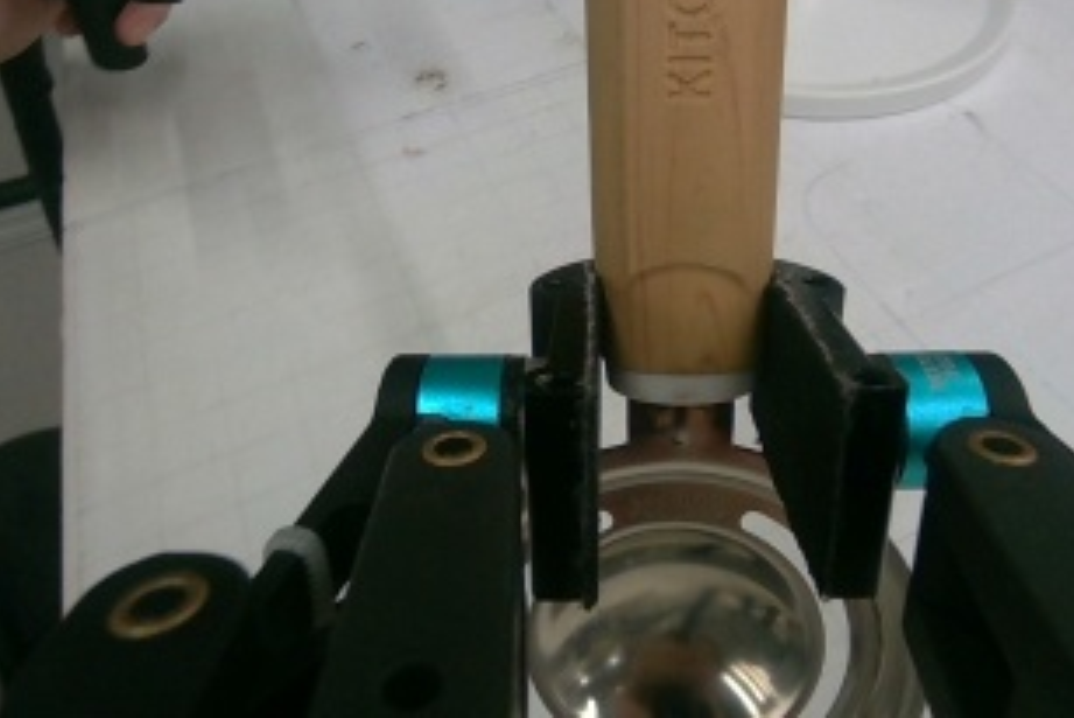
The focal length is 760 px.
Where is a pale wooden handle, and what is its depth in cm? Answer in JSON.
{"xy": [683, 103], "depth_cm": 9.3}
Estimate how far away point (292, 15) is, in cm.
41.6
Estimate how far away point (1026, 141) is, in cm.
32.1
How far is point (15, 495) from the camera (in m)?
0.314
